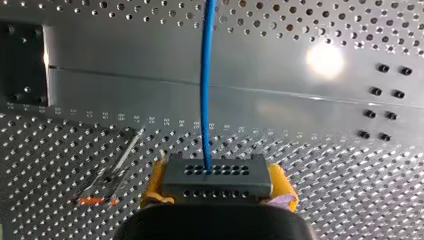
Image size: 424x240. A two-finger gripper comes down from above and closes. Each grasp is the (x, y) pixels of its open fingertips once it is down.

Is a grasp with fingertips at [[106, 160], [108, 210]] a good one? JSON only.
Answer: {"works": true}

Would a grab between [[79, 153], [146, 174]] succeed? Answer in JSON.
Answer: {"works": false, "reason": "slips"}

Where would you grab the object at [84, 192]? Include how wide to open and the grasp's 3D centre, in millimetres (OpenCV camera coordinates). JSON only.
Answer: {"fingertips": [[103, 212], [105, 157]], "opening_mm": 58, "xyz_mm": [-100, 53, 278]}

